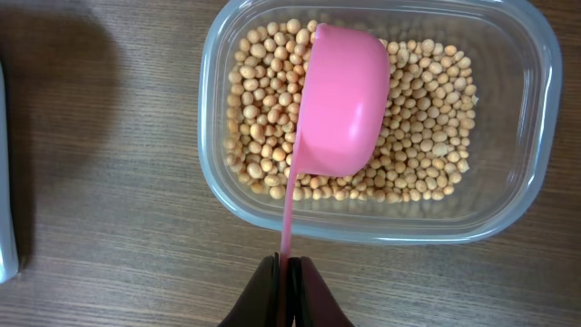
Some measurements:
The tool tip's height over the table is 12 cm.
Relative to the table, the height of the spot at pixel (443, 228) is 7 cm.
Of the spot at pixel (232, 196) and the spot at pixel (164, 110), the spot at pixel (164, 110) is lower.
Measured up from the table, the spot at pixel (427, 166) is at 3 cm.
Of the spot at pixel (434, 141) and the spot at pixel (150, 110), the spot at pixel (434, 141) is higher.
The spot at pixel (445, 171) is 3 cm above the table.
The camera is 21 cm above the table.
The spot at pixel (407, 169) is 3 cm above the table.
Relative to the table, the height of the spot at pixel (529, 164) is 7 cm.
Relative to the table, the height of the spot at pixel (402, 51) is 4 cm.
